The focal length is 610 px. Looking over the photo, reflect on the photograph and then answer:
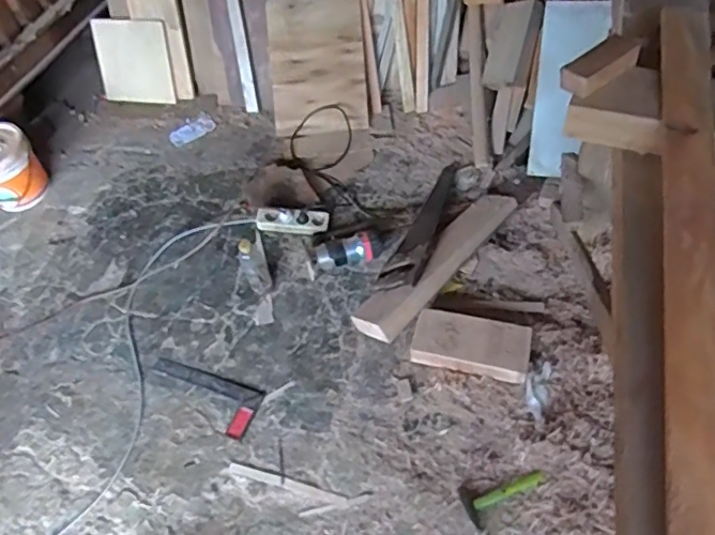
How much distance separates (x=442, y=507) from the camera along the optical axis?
49.36 inches

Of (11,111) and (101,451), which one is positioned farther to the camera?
(11,111)

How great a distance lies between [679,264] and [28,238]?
68.91 inches

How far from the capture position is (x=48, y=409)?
146.9cm

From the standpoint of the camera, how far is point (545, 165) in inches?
66.19

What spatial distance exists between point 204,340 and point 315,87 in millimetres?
889

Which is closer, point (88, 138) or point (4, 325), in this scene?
point (4, 325)

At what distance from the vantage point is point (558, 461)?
1.211m

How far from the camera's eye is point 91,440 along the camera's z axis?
140.5cm

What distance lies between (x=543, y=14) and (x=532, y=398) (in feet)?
3.528

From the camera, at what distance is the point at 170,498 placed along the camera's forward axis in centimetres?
131.7

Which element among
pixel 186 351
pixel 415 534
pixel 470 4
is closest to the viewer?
pixel 415 534

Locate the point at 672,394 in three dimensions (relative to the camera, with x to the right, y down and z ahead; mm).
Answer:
(316, 127, 613)

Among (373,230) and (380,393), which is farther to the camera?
(373,230)

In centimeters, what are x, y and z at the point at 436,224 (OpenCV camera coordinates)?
(20.9, -11.5, 162.4)

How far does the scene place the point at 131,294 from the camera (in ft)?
5.425

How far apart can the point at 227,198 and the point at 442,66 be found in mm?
799

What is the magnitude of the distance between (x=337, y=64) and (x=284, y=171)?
396 millimetres

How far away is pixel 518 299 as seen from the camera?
4.979 ft

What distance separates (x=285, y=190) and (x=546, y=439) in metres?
0.990

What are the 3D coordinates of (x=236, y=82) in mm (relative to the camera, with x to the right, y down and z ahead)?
(-403, -612, 2027)

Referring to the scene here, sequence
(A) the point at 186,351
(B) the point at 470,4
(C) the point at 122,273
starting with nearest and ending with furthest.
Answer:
1. (A) the point at 186,351
2. (C) the point at 122,273
3. (B) the point at 470,4

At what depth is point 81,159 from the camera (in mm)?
1988
